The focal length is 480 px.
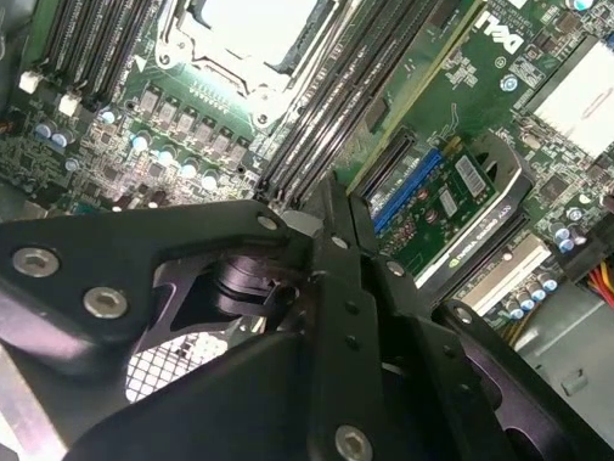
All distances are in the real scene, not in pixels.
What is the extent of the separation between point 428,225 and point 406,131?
5.3cm

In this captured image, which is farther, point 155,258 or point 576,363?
point 576,363

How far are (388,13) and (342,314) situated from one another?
17.6 cm

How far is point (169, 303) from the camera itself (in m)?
0.10

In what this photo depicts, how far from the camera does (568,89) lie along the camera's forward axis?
22.5cm

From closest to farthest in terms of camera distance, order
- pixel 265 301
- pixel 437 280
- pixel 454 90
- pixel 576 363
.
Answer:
pixel 265 301, pixel 437 280, pixel 454 90, pixel 576 363

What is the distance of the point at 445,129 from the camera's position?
0.25 meters

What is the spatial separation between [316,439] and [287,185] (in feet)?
0.70

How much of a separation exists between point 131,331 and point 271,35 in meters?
0.19

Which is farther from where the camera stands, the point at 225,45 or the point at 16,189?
the point at 16,189

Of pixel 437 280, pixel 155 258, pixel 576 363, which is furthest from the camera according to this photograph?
pixel 576 363

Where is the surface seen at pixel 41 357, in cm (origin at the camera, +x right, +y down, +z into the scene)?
(-3.8, 1.8, 6.9)

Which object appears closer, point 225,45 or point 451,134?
point 225,45

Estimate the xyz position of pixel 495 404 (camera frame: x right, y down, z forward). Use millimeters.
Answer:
(42, 39, 107)

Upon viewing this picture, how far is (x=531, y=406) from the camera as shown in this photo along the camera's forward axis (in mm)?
102

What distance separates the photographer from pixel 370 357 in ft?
0.28

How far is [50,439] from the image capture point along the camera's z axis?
0.212 feet

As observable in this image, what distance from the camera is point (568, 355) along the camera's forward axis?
27.1 centimetres

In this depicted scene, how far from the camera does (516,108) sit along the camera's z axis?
0.799 ft

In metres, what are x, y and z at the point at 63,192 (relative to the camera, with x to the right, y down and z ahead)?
(-0.142, -0.022, 0.278)

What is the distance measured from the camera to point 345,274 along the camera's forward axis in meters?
0.12

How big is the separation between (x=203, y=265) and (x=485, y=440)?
0.06 m

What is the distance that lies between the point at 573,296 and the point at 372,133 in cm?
15.8
